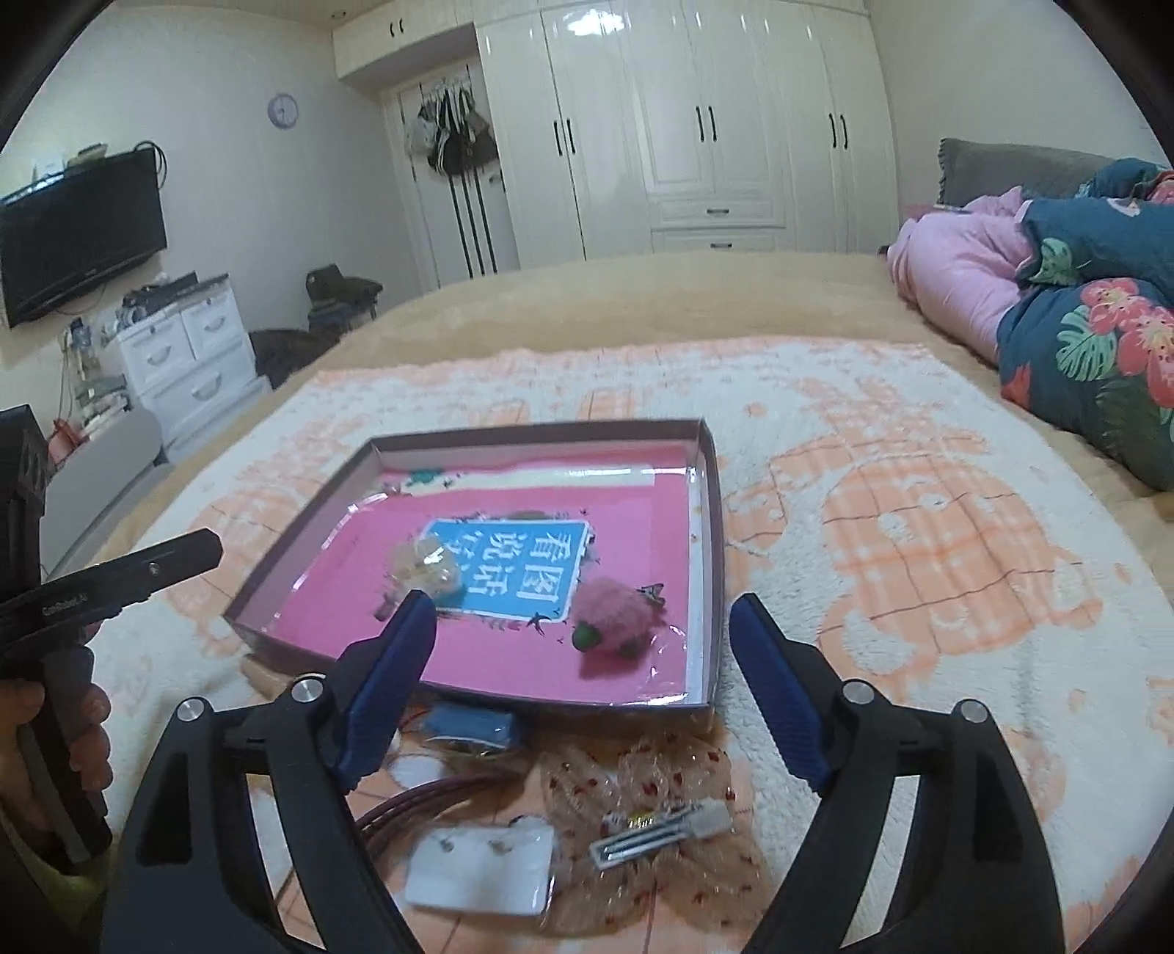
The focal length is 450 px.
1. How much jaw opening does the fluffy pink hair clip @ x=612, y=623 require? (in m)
0.035 meters.
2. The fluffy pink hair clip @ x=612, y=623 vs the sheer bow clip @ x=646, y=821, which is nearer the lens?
The sheer bow clip.
